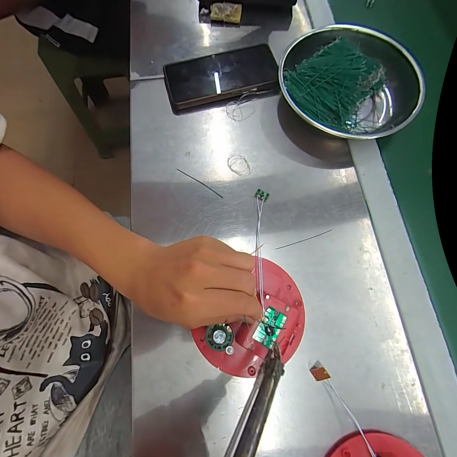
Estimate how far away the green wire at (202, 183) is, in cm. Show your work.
Opposite edges: (177, 168), (223, 197)
Actual size: about 7.0 cm
Size in pixels = sqrt((223 - 177)^2 + (197 - 168)^2) = 54 px
Focal length: about 240 px
Distance from the camera = focal length * actual size / size in pixels = 240 * 7.0 / 54 = 31.1 cm
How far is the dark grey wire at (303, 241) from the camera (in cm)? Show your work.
Opposite edges: (275, 249), (331, 230)
Actual size: about 7.2 cm
Size in pixels = sqrt((331 - 275)^2 + (249 - 230)^2) = 59 px
Distance from the camera = focal length * actual size / size in pixels = 240 * 7.2 / 59 = 29.3 cm
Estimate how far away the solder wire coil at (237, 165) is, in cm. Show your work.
Opposite edges: (227, 165), (250, 165)
Actual size: about 3.0 cm
Size in pixels = 250 - 227 = 23 px
Distance from the camera = focal length * actual size / size in pixels = 240 * 3.0 / 23 = 31.3 cm
